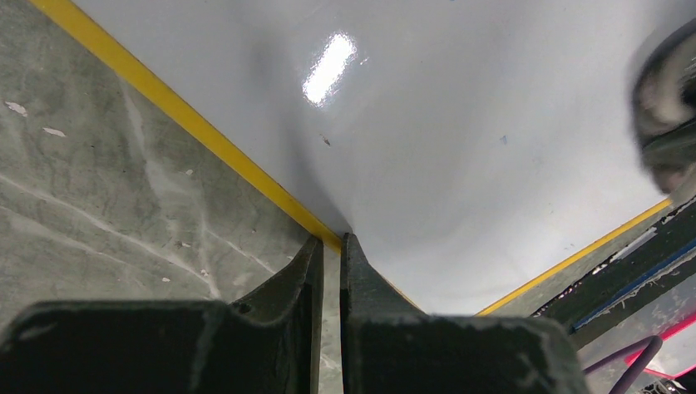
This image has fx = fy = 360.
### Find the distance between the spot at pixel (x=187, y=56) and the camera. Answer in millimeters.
approx. 92 millimeters

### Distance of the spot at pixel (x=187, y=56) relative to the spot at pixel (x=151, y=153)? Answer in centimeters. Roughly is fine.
approx. 3 centimeters

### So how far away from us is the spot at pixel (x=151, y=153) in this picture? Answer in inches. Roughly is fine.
approx. 4 inches

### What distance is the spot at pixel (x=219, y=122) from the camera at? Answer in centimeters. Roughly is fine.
approx. 11 centimeters

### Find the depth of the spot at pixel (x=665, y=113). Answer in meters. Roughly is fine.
approx. 0.14 meters

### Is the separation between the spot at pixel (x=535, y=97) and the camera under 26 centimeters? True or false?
true

